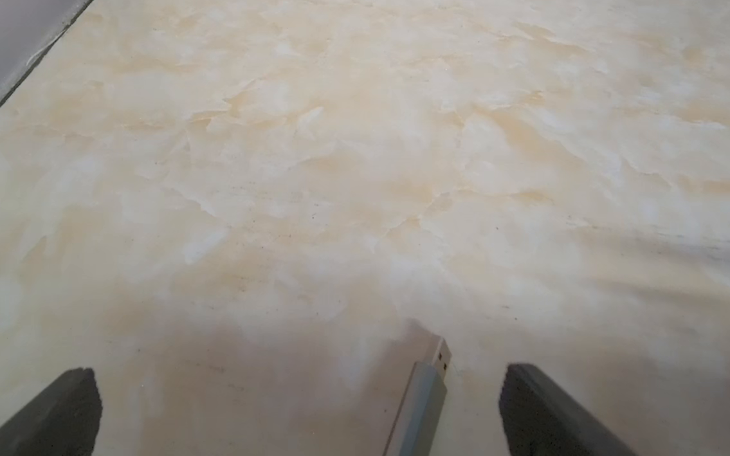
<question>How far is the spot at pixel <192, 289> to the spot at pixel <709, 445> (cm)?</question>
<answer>19.6 centimetres</answer>
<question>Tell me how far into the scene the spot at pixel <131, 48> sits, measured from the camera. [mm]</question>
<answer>268 millimetres</answer>
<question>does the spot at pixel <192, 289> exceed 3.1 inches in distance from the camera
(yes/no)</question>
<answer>yes</answer>
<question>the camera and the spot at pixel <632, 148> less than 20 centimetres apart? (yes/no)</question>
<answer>no</answer>
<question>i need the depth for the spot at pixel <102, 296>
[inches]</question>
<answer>7.1 inches</answer>
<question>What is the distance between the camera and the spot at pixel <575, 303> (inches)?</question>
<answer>8.2 inches</answer>
